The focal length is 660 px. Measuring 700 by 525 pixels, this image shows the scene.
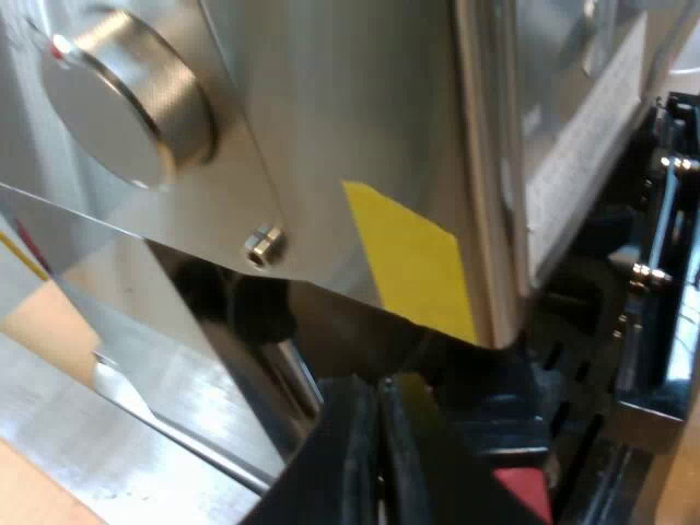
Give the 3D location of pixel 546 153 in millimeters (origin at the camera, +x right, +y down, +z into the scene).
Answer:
(37, -25, 130)

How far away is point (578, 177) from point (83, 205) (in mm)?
159

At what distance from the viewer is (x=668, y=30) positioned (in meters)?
0.187

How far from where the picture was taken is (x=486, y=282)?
0.133 m

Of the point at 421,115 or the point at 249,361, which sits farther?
the point at 249,361

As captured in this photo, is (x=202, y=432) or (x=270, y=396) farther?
(x=202, y=432)

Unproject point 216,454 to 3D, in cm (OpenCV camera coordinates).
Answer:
(-7.5, 9.2, 35.1)

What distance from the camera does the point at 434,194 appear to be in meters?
0.121

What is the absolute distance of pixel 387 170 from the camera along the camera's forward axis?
4.89 inches

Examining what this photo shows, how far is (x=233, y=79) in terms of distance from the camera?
134 millimetres

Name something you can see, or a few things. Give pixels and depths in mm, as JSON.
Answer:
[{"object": "black drip tray", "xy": [645, 328], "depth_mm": 207}, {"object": "yellow tape strip", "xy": [410, 257], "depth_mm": 137}, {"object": "small screw", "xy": [263, 243], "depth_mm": 166}, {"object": "round steel knob", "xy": [126, 98], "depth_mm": 136}]

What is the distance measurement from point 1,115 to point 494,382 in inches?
6.75

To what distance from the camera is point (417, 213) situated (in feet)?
0.418

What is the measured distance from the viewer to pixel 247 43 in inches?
4.87

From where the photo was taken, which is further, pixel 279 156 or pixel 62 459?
pixel 62 459

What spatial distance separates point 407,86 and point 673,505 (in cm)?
30.7

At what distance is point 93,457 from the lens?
14.45 inches

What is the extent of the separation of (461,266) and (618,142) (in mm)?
72
